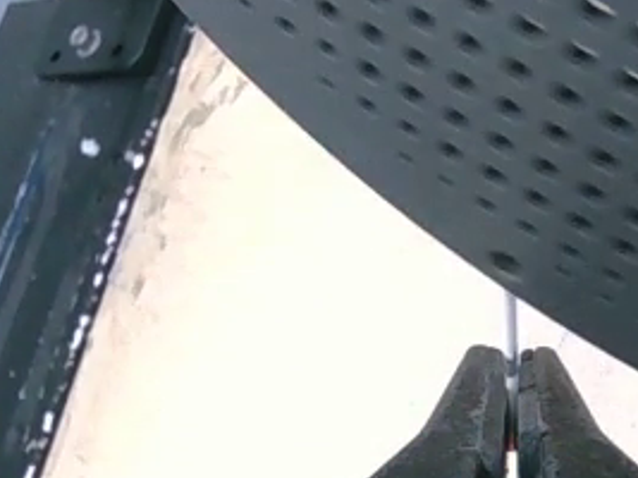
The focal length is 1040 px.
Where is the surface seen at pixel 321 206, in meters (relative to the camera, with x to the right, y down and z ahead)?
(0.002, -0.011, 0.379)

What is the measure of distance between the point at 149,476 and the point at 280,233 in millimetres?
96

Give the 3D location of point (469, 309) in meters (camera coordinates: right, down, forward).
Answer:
(0.048, 0.022, 0.322)

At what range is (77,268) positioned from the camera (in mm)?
441

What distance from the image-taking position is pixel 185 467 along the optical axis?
36.7 cm

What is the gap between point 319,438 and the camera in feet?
1.107

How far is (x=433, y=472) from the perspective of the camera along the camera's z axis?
0.096 meters

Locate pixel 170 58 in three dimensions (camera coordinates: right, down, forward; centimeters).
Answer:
(-6.1, -7.7, 46.7)

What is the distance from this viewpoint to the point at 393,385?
12.92 inches

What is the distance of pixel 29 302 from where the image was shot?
1.470 ft

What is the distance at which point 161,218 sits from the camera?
429 mm

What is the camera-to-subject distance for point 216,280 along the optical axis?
15.57 inches

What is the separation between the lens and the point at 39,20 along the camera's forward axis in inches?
20.86
